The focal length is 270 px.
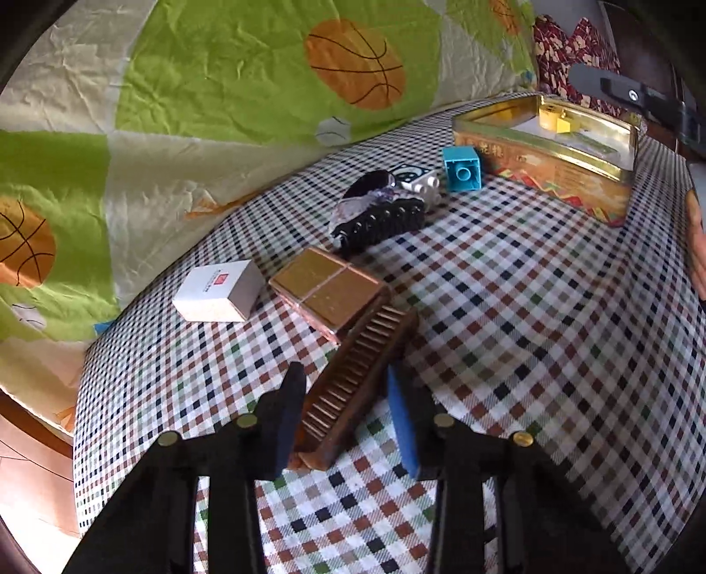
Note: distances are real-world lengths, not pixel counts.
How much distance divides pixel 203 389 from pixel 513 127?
1.592ft

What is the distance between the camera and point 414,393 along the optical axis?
9.2 cm

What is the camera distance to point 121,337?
0.25 meters

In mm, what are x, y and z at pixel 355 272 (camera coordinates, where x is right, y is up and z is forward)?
(6, 18, 161)

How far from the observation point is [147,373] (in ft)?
0.63

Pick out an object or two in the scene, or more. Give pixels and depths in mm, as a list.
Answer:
- white box (218, 291): 181 mm
- brown comb (353, 375): 120 mm
- black toy tank (379, 220): 178 mm
- tin (551, 163): 153 mm
- copper-coloured flat case (328, 287): 159 mm
- white block (419, 181): 187 mm

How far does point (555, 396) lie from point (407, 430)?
7.9cm

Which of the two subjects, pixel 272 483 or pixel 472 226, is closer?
pixel 272 483

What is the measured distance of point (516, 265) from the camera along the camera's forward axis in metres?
0.14

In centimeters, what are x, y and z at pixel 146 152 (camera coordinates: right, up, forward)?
(-23.1, 17.4, 21.5)

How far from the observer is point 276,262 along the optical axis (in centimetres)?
22.6

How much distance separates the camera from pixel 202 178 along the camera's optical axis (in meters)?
0.28

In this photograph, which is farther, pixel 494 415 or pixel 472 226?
pixel 472 226

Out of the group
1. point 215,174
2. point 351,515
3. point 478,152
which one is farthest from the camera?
point 215,174

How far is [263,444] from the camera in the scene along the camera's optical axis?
0.07 metres

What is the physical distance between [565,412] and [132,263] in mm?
414

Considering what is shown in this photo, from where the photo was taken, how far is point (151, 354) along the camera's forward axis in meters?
0.20

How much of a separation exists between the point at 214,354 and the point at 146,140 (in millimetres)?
262
